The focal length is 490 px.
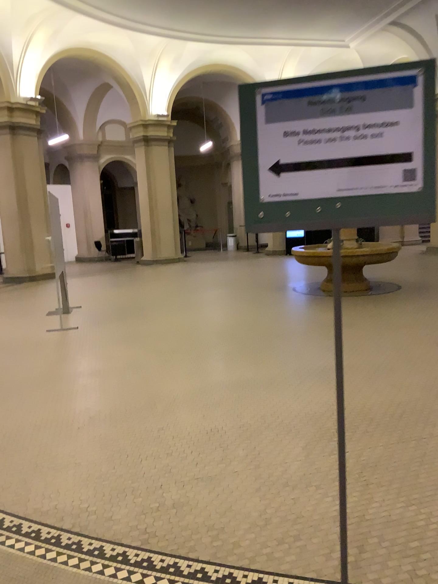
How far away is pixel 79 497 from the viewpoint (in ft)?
8.58

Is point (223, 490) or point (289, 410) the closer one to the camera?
point (223, 490)

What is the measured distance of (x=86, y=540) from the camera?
2260 mm

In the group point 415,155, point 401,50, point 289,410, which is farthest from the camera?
point 289,410

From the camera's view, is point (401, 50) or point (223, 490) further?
point (223, 490)

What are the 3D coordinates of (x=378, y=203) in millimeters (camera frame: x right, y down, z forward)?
(426, -219, 1288)

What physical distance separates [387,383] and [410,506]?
5.74ft

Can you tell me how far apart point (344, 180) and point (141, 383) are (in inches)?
137

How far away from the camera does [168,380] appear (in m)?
4.44

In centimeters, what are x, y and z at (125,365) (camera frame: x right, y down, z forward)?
(-94, 81, 494)

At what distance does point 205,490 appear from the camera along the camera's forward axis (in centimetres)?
262

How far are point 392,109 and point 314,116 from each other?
0.64 feet

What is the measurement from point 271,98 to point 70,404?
132 inches

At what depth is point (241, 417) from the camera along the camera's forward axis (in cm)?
355

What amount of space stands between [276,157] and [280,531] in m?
1.75

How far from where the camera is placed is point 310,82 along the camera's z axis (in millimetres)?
1279

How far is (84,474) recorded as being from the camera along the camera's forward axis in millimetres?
2855

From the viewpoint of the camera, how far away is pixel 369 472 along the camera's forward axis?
270cm

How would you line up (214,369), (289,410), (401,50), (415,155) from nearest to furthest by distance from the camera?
(415,155) → (401,50) → (289,410) → (214,369)

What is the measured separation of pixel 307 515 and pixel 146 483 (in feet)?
3.02

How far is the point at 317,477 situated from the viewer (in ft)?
8.82

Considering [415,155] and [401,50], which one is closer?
[415,155]

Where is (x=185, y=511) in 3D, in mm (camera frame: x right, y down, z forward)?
(-168, 1139, 2455)
